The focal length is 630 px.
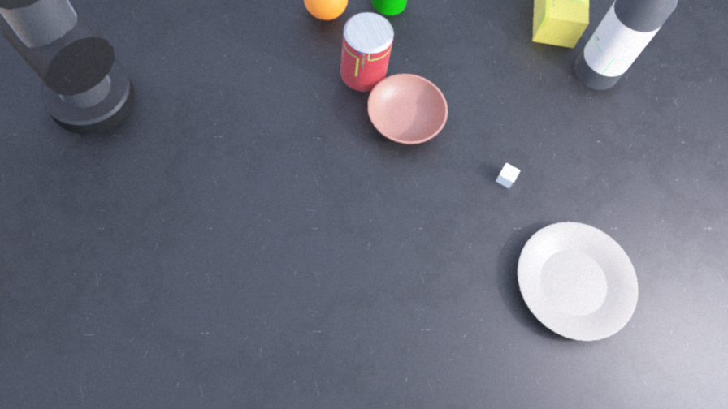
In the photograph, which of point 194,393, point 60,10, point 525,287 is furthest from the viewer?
point 525,287

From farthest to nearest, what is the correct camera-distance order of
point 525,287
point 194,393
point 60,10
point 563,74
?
point 563,74
point 525,287
point 194,393
point 60,10

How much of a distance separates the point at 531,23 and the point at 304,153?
47.1cm

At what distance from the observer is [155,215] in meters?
0.903

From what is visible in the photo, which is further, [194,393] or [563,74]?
[563,74]

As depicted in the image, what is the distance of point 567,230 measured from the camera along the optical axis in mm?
929

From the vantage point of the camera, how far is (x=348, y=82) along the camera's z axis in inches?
39.34

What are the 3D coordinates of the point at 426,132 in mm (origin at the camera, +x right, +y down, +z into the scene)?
(98, -112, 981)

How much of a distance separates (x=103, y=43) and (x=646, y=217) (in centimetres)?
82.3

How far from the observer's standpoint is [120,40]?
101.3 centimetres

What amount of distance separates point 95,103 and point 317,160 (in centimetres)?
33.6

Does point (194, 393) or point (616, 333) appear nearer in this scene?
point (194, 393)

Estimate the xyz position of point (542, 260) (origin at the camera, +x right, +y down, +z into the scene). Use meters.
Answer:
(0.261, 0.081, 0.918)

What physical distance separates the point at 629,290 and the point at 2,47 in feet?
3.367

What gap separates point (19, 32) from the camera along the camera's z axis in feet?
2.516

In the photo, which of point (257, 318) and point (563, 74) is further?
point (563, 74)

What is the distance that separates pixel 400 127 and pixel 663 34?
1.701 feet

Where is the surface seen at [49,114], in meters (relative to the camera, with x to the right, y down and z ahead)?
(-0.463, -0.132, 0.925)

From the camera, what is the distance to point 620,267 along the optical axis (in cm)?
91.5

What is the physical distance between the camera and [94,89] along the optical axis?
900 mm

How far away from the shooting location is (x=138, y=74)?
992 mm

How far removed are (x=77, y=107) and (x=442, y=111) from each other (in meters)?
0.547

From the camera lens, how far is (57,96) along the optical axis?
0.926 meters
